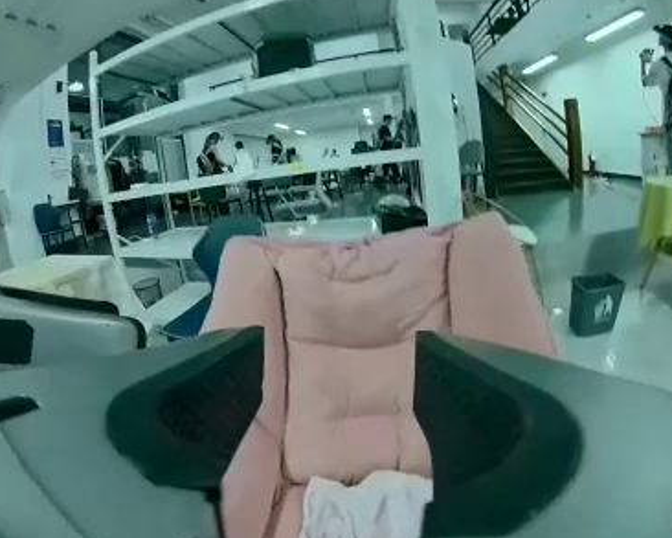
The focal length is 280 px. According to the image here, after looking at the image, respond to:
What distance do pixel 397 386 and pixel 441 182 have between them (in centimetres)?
119.2

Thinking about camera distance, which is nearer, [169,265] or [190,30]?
[190,30]

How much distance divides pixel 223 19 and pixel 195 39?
302 millimetres

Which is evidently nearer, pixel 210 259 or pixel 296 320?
pixel 296 320

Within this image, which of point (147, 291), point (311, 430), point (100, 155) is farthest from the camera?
point (147, 291)

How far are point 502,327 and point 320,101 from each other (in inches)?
65.45

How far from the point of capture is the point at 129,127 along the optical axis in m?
1.266

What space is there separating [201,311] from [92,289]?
1.615 ft

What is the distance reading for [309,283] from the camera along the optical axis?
574 millimetres

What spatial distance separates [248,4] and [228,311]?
54.09 inches

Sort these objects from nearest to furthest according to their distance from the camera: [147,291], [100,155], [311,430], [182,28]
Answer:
[311,430], [182,28], [100,155], [147,291]

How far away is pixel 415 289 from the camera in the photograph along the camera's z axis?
0.542 m

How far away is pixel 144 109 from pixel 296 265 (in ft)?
5.086

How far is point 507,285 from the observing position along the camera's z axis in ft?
1.495

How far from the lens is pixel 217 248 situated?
1323 mm

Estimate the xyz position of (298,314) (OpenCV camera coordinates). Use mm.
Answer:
(-77, 95, 578)

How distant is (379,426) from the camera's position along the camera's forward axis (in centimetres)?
54.2

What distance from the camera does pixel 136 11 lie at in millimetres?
1486

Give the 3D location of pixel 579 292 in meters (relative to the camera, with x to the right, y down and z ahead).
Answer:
(1.204, 0.183, 1.148)

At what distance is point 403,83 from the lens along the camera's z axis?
1.337 meters

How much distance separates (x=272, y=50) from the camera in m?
1.008

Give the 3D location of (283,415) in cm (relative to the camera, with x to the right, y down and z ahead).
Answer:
(-10.3, 29.8, 54.7)

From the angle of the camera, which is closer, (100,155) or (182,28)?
(182,28)
